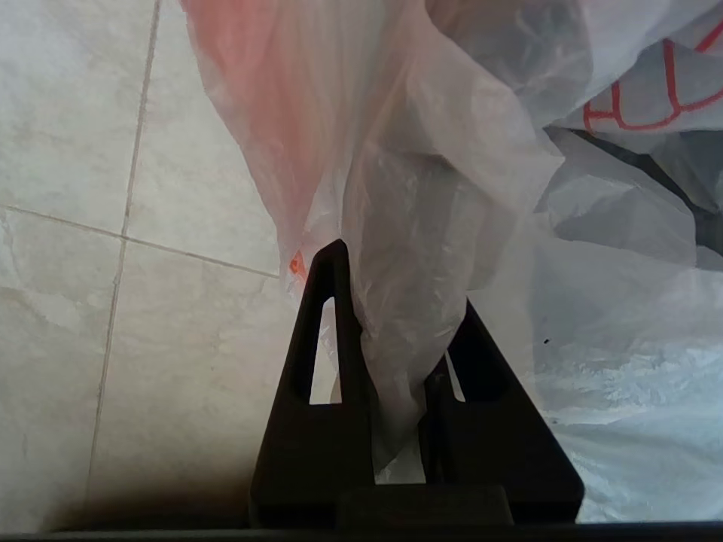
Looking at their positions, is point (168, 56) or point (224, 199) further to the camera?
point (224, 199)

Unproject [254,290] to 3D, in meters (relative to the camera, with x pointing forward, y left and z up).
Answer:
(0.412, 0.091, -0.017)

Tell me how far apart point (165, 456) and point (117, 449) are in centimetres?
4.8

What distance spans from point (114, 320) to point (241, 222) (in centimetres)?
14.8

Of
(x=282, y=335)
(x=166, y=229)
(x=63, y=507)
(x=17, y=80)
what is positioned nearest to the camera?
(x=17, y=80)

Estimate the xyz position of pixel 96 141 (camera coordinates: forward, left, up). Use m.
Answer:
(0.337, 0.188, 0.092)

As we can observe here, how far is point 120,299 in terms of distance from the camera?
0.403 m

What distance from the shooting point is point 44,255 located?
1.231 ft

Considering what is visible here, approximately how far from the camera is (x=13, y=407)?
1.473 feet

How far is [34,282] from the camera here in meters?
0.386

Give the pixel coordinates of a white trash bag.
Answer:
(453, 150)

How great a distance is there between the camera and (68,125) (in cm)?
32.9

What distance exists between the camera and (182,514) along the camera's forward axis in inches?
21.54

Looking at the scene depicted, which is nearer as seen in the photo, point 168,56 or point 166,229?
point 168,56

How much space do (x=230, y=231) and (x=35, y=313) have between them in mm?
187

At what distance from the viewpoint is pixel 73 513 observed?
53.3 cm

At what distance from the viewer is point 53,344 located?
418mm

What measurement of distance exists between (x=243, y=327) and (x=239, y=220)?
10.2 centimetres
